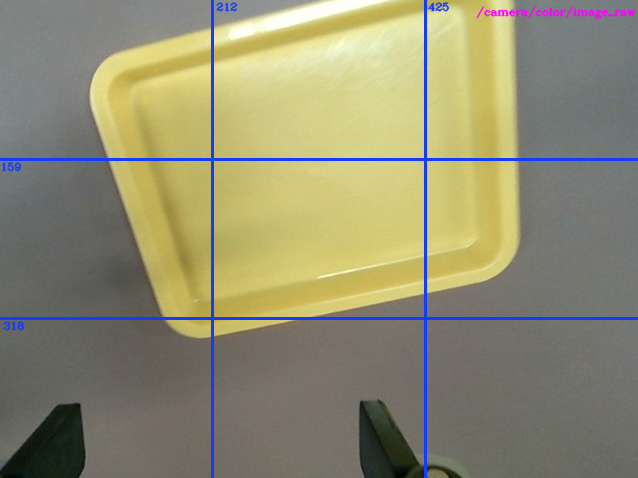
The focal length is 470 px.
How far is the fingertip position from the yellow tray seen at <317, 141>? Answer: About 29.5 cm.
